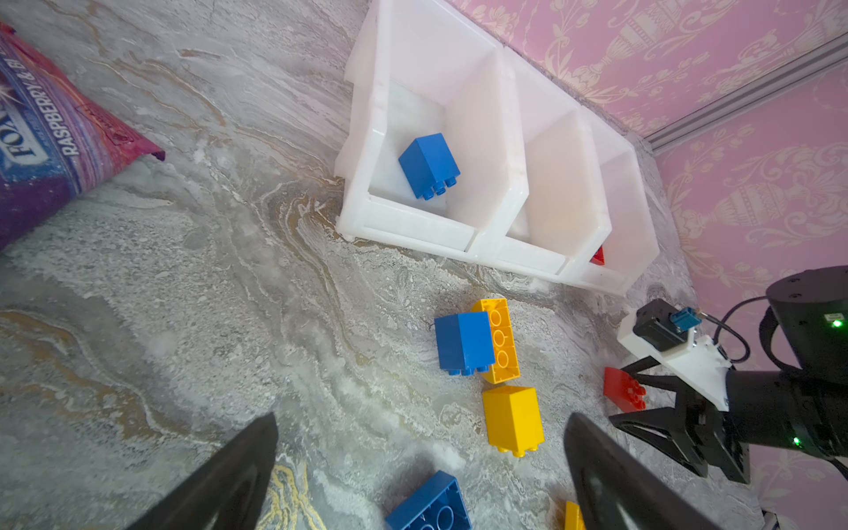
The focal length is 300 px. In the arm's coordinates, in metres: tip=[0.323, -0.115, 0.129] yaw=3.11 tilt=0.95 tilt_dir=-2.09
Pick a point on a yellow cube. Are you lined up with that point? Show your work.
Yellow cube: at (514, 419)
Where the gripper would land if lowered vertically: (319, 401)
Error right in the picture ≈ 0.141 m
Error up in the picture ≈ -0.017 m
Picture right, in the arm's axes = (cos(yaw), sin(yaw)) = (cos(3.11), sin(3.11)) = (-1.000, 0.032)
Picture up, in the arm's axes = (-sin(yaw), cos(yaw)) = (-0.032, -1.000)
Move = error right × picture right + error up × picture up = 0.141 × (-1.000, 0.032) + (-0.017) × (-0.032, -1.000) = (-0.140, 0.022) m
New position = tip + move = (0.323, -0.115) + (-0.140, 0.022) = (0.183, -0.093) m
Length of the move = √((-0.140)² + 0.022²) = 0.142 m
Lined up (within 0.02 m)? 0.142 ≥ 0.02, so no
